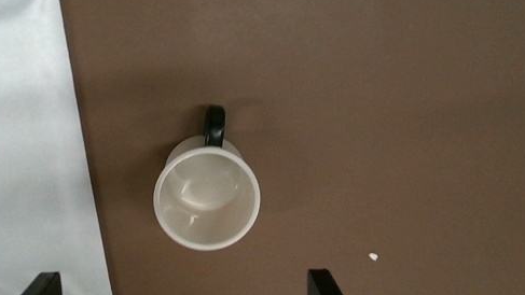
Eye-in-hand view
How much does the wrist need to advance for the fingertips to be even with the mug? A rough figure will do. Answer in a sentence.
The along-axis distance from the fingertips to the mug works out to 11in.

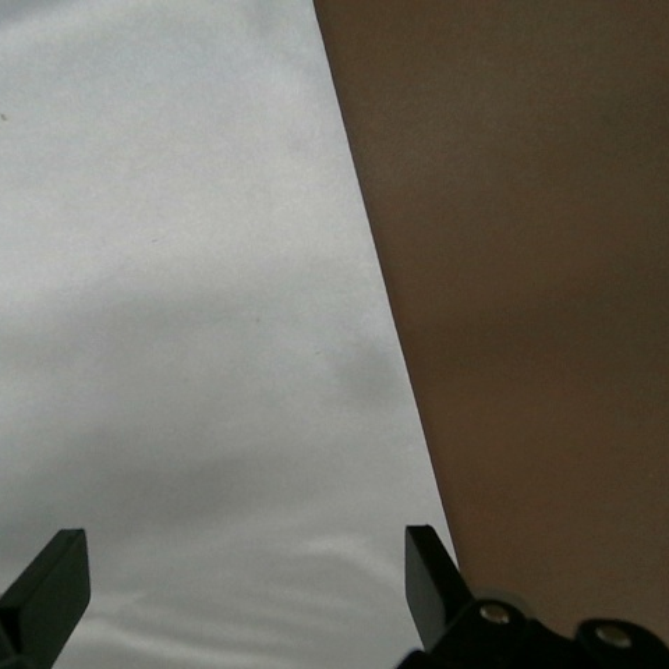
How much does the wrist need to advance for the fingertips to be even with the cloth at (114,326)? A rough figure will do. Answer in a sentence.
The along-axis distance from the fingertips to the cloth works out to 4in.

